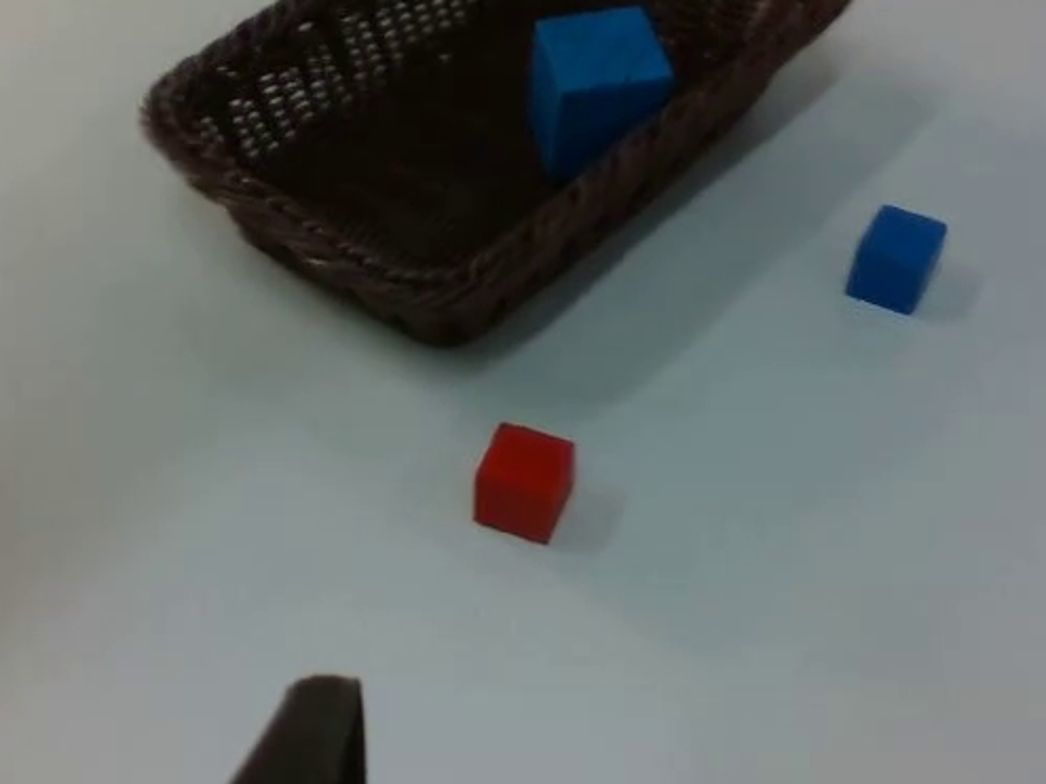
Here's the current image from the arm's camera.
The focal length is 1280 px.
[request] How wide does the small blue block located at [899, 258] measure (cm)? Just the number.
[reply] 3.2
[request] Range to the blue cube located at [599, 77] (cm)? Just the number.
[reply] 54.7
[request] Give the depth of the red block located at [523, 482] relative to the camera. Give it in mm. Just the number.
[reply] 456
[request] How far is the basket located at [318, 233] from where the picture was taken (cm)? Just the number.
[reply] 49.9
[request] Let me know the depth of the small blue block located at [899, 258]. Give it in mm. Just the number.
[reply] 523
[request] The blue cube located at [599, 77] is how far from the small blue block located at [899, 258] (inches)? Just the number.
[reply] 5.7
